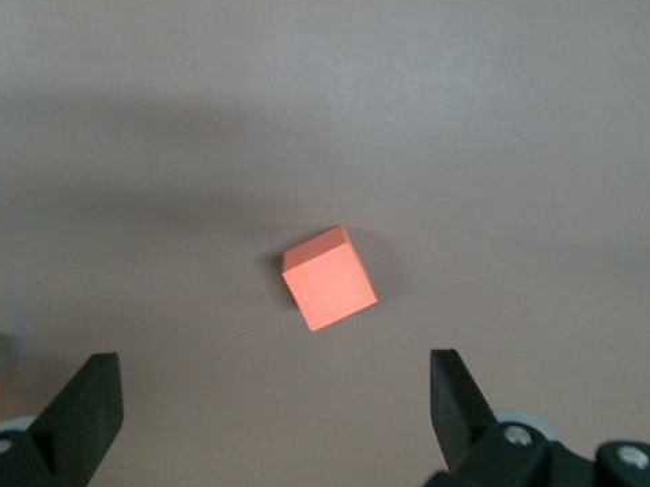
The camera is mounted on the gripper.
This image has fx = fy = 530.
Need the left-right offset of the lone orange block wrt the fingertips. Measure in centimeters. No need to be exact. Number only. Count right as positive. Answer: 3
How far away along the pointing direction is the lone orange block from the gripper fingertips? Measure in centimeters. No need to be exact. Number only. Answer: 28
